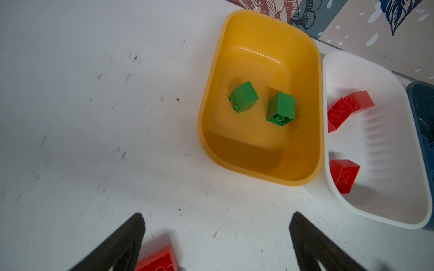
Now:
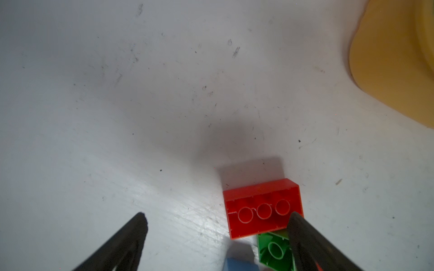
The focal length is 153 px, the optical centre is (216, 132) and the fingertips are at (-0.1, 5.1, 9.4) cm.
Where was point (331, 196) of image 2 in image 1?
[211, 248]
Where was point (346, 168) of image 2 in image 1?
[218, 221]
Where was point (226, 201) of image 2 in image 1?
out of view
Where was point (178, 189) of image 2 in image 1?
out of view
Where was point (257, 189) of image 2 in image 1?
[149, 259]
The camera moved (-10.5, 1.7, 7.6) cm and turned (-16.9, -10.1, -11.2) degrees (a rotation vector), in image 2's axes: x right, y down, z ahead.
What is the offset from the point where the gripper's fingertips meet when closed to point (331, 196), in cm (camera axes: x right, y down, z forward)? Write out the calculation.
Same point in image 1: (211, 248)
Lens distortion: small
With the camera's turn undone = (211, 248) rotated by (16.9, 10.1, 11.2) degrees = (222, 188)
Parallax in x = 222 - 331 = -109 px
Pixels from centre = 222 - 216 = 6 px
Depth = (focal length × move right - pixels from centre × move ahead) / parallax = (153 × (-10.5) - 6 × 7.6) / (-109) = (-1606.5 - 45.6) / (-109) = -1652.1 / (-109) = 15.2 cm
Right of the camera ≈ 11.5 cm
Down from the camera ≈ 6.0 cm
Offset = (right, down, depth) - fingertips = (11.5, 6.0, 15.2) - (-0.1, 5.1, 9.4) = (11.6, 0.9, 5.8) cm
Is that point where the fingertips would close? no
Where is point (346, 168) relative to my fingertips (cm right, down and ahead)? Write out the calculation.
Same point in image 1: (218, 221)
Lens distortion: small
With the camera's turn undone = (218, 221) rotated by (16.9, 10.1, 11.2) degrees = (232, 170)
Parallax in x = 232 - 346 = -114 px
Pixels from centre = 232 - 216 = 16 px
Depth = (focal length × move right - pixels from centre × move ahead) / parallax = (153 × (-10.5) - 16 × 7.6) / (-114) = (-1606.5 - 121.6) / (-114) = -1728.1 / (-114) = 15.2 cm
Right of the camera ≈ 13.0 cm
Down from the camera ≈ 3.4 cm
Offset = (right, down, depth) - fingertips = (13.0, 3.4, 15.2) - (-0.1, 5.1, 9.4) = (13.1, -1.7, 5.8) cm
Is that point where the fingertips would close? no
